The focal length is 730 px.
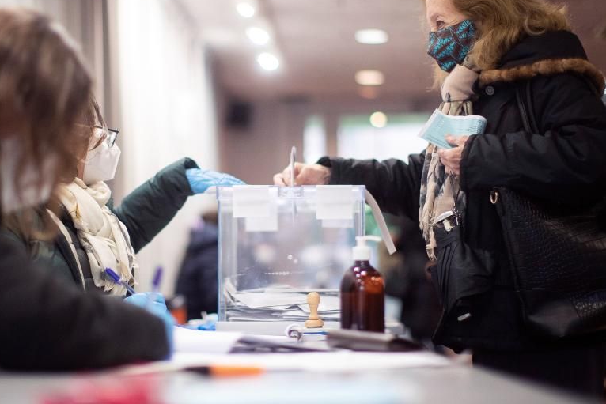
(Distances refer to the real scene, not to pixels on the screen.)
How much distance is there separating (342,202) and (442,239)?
373mm

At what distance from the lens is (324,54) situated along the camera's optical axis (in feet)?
21.2

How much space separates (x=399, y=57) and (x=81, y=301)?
19.4ft

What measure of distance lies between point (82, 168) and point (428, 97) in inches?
279

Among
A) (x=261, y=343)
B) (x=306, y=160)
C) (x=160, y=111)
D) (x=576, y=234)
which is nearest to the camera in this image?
(x=261, y=343)

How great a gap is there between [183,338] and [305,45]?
507cm

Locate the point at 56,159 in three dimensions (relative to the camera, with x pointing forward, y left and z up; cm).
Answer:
(102, 35, 6)

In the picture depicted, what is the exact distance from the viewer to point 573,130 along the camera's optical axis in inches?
57.9

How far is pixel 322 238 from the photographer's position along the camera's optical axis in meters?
2.16

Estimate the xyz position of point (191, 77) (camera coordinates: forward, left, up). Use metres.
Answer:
(5.86, 0.90, 1.01)

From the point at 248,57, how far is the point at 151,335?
5824 millimetres

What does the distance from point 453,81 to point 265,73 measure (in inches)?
225

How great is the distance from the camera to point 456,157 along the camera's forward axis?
157 centimetres

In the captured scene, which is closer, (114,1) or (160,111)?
(114,1)

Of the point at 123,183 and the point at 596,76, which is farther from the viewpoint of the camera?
the point at 123,183

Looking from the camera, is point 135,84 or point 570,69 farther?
point 135,84

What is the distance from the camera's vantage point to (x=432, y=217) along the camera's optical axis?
1687 millimetres

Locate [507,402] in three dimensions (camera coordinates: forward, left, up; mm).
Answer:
(741, -206, -203)

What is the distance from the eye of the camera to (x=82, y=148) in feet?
5.74

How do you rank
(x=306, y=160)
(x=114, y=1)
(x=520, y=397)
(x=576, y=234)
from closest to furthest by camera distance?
(x=520, y=397) < (x=576, y=234) < (x=114, y=1) < (x=306, y=160)

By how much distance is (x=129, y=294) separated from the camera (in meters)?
1.96

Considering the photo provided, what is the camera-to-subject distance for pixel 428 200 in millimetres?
1718

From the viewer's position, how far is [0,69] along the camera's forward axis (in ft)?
3.11
